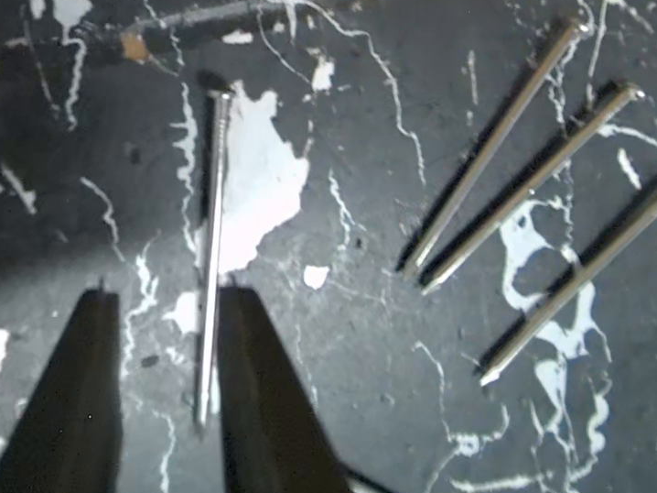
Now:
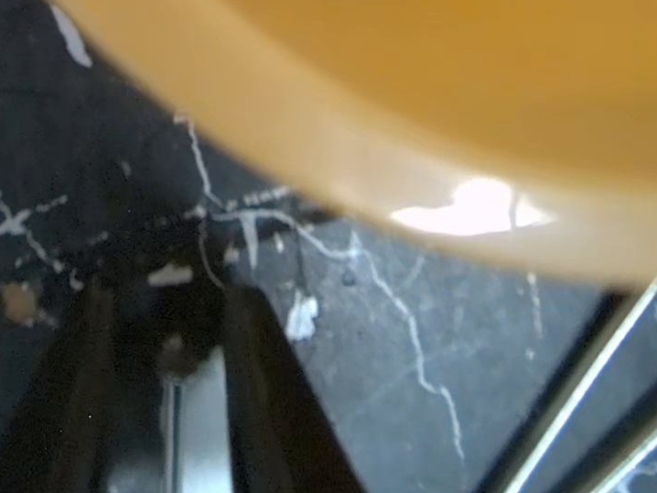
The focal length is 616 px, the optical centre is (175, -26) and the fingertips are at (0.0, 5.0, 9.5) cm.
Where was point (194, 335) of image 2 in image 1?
[252, 81]
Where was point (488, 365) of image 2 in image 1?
[443, 122]
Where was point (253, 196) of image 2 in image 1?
out of view
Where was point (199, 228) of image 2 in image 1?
[258, 7]
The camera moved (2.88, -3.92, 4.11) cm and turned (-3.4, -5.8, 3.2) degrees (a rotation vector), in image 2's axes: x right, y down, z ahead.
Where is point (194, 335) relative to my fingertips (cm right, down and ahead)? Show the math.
Match in image 1: (252, 81)
Lens distortion: small
Corrected for the turn = (252, 81) rotated by (3.4, 5.8, -3.2) degrees = (320, 39)
Disparity in y = 39 − 335 = -296 px
Pixels from centre = 39 − (-26) = 65 px
Depth = (focal length × move down − pixels from centre × move ahead) ÷ disparity = (616 × (-3.92) − 65 × 4.11) ÷ (-296) = (-2414.72 − 267.15) ÷ (-296) = -2681.87 ÷ (-296) = 9.1 cm
Right of the camera ≈ 0.3 cm
Down from the camera ≈ 5.0 cm
From the fingertips = (right, down, depth) − fingertips = (0.3, 5.0, 9.1) − (0.0, 5.0, 9.5) = (0.3, 0.0, -0.4) cm
Is that point where the fingertips would close? yes
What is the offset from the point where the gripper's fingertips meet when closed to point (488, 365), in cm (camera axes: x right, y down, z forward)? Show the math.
Match in image 1: (443, 122)
Lens distortion: small
Corrected for the turn = (443, 122) rotated by (3.4, 5.8, -3.2) degrees = (524, 73)
Disparity in y = 73 − 365 = -292 px
Pixels from centre = 73 − (-26) = 99 px
Depth = (focal length × move down − pixels from centre × move ahead) ÷ disparity = (616 × (-3.92) − 99 × 4.11) ÷ (-292) = (-2414.72 − 406.89) ÷ (-292) = -2821.61 ÷ (-292) = 9.7 cm
Right of the camera ≈ 4.9 cm
Down from the camera ≈ 5.8 cm
From the fingertips = (right, down, depth) − fingertips = (4.9, 5.8, 9.7) − (0.0, 5.0, 9.5) = (4.9, 0.8, 0.2) cm
Is that point where the fingertips would close? maybe
